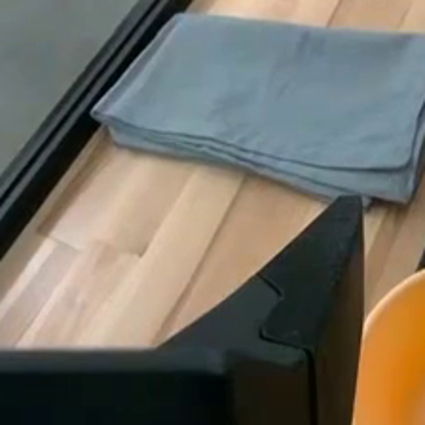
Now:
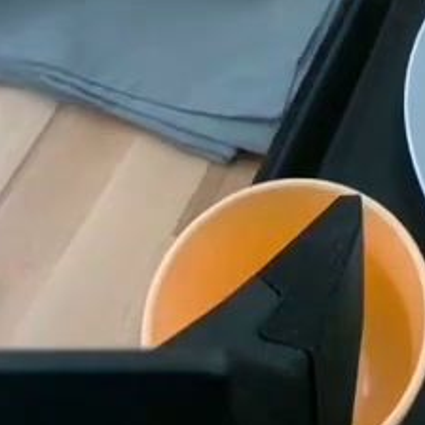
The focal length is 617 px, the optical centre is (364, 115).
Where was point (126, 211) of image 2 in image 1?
hidden
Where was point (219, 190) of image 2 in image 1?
[387, 265]
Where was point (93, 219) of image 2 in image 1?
hidden
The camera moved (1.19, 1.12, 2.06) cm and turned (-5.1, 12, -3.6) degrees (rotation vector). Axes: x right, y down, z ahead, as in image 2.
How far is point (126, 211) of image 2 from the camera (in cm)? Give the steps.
Same point in image 1: hidden, so can't triangulate
Depth by eye ≈ 30.1 cm
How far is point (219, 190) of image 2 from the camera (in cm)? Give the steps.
Same point in image 1: (387, 265)
Lens distortion: small
Corrected for the turn = (387, 265) rotated by (5.1, -12, 3.6) degrees = (250, 207)
Disparity in x = 250 - 219 = 31 px
Pixels from centre = 250 - 364 = -114 px
Depth = (focal length × move right - pixels from centre × move ahead) / disparity = (617 × 1.19 - (-114) × 2.06) / 31 = (734.23 - (-234.84)) / 31 = 969.07 / 31 = 31.3 cm
